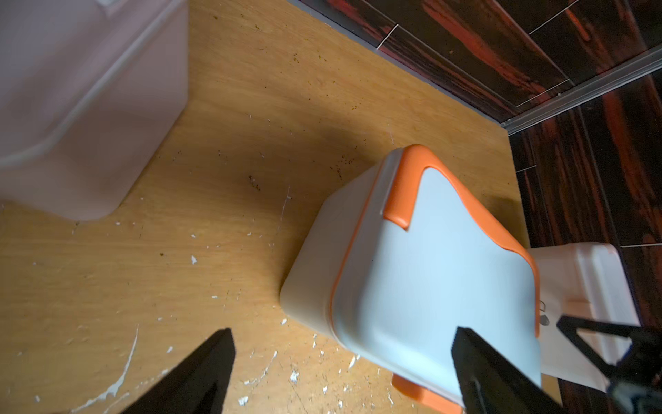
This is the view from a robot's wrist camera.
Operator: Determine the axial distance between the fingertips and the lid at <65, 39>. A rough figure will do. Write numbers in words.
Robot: four centimetres
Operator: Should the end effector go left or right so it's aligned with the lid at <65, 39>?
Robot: left
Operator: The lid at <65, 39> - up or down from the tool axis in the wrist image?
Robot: up
